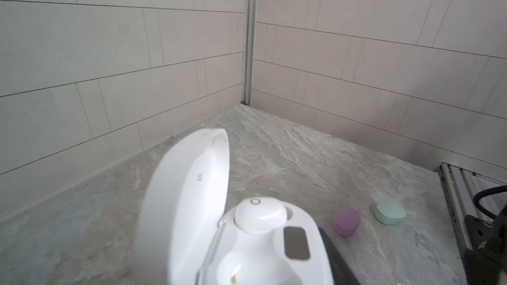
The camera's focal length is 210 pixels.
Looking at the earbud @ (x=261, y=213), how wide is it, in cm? 2.1 cm
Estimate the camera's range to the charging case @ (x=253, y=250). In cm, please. 7.0 cm
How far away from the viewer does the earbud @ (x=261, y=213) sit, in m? 0.083 m
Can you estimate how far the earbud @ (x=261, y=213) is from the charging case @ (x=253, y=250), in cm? 1.5 cm
